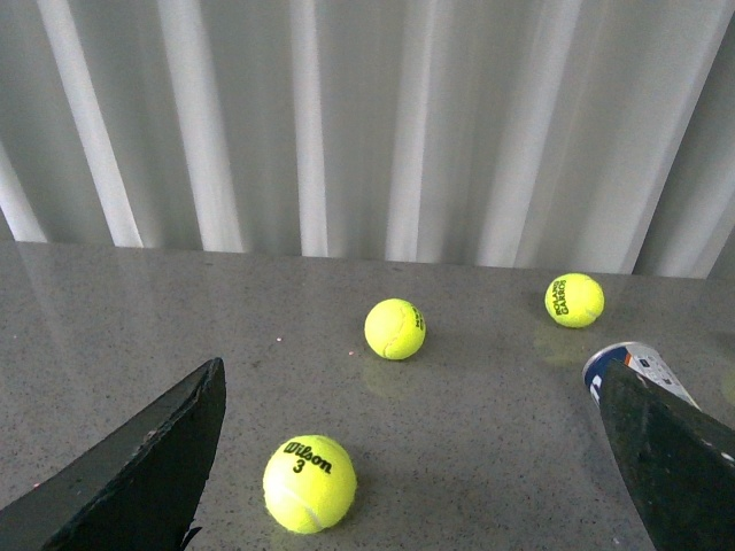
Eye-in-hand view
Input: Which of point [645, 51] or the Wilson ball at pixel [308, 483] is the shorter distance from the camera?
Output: the Wilson ball at pixel [308, 483]
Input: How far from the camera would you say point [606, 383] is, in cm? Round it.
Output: 10 centimetres
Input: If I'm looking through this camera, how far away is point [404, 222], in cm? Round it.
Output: 68 centimetres
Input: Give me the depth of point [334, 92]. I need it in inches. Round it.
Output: 23 inches
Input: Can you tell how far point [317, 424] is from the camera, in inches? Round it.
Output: 17 inches
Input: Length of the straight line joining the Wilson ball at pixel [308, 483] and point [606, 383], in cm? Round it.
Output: 26 centimetres
